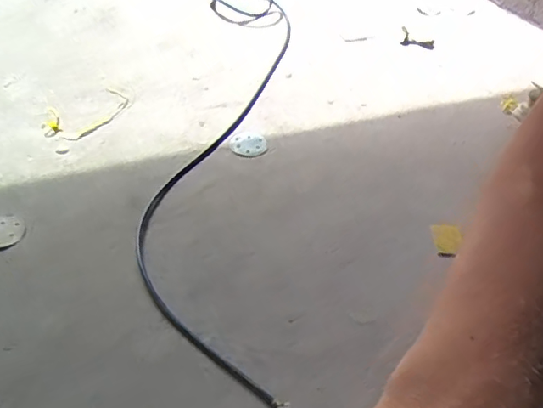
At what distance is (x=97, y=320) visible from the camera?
1.066 metres

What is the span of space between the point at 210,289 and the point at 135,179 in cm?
40.4

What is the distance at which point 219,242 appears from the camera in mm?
1227

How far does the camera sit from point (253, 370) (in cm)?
99.7

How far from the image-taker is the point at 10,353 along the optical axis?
1.011 metres

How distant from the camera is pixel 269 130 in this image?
157.1cm

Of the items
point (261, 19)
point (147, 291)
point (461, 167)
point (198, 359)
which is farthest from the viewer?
point (261, 19)

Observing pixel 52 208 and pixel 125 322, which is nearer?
pixel 125 322

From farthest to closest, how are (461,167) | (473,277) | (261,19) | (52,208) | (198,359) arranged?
(261,19)
(461,167)
(52,208)
(198,359)
(473,277)

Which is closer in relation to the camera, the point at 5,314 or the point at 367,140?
the point at 5,314

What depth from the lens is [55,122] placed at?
1.424m

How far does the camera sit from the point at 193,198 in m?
1.321

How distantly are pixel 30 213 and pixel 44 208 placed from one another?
1.37 inches

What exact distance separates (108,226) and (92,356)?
340mm

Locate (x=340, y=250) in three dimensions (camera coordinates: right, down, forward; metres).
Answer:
(0.166, 0.111, 1.240)

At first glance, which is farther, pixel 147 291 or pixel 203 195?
pixel 203 195

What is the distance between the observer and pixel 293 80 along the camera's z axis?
5.967ft

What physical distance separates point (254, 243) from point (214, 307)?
193 mm

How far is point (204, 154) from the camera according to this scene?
1.460 meters

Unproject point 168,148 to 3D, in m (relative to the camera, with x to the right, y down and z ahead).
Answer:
(-0.292, -0.157, 1.463)

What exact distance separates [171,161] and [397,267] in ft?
2.175

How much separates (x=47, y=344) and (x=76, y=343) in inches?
2.28

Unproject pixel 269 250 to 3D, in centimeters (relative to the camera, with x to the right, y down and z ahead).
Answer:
(-0.5, 11.0, 122.5)
